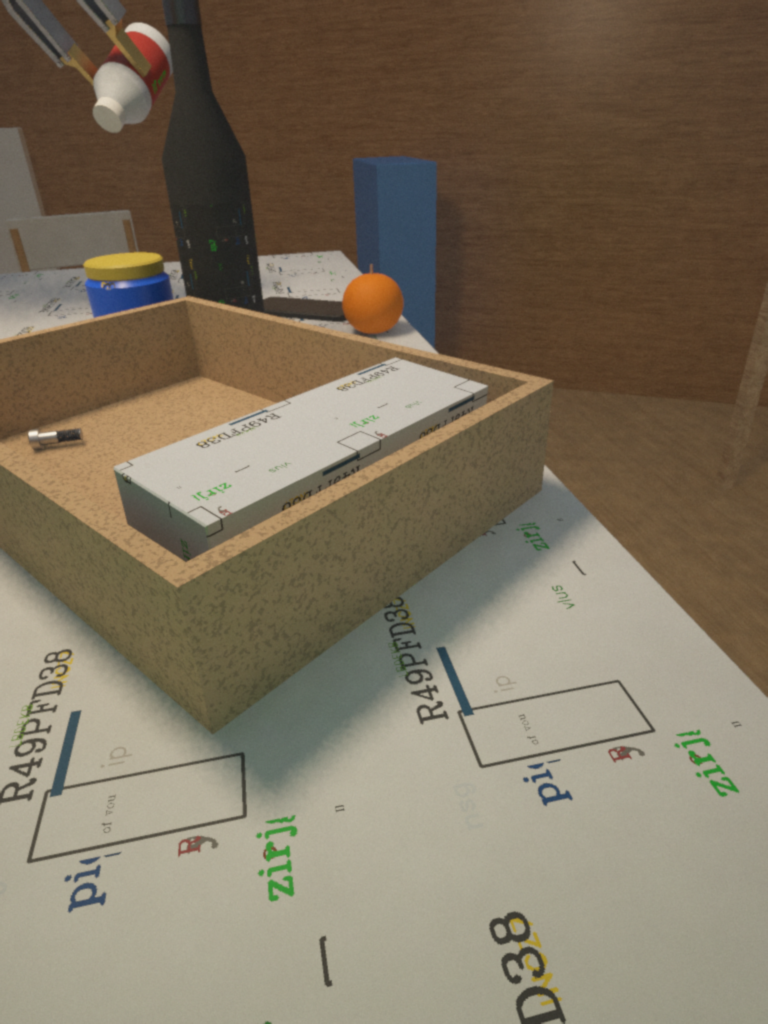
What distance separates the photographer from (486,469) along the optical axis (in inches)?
14.31

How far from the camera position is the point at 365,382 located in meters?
0.389

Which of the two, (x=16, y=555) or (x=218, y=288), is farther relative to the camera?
(x=218, y=288)

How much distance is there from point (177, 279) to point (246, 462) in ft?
2.857

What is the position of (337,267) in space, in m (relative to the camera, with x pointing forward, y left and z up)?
(1.101, 0.078, 0.412)

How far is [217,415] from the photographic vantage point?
0.547m

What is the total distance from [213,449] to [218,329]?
1.000 ft

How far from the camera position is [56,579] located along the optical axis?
1.085 feet

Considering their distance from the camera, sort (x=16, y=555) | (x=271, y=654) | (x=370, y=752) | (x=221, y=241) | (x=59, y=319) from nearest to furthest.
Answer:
(x=370, y=752)
(x=271, y=654)
(x=16, y=555)
(x=221, y=241)
(x=59, y=319)

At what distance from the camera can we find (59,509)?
280 mm

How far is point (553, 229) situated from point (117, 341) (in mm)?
2602

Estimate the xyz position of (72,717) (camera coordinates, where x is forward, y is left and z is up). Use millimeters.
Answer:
(275, 131, -87)

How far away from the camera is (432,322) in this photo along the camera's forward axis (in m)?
2.476

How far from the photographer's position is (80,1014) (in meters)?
0.183

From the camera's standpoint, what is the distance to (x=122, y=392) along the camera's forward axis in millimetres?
581

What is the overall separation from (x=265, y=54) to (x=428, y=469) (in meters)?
3.182

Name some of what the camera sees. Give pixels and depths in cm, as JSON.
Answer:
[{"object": "bolt", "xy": [53, 437], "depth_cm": 49.4}, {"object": "phone", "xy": [304, 309], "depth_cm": 82.8}]

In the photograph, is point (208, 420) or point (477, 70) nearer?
point (208, 420)
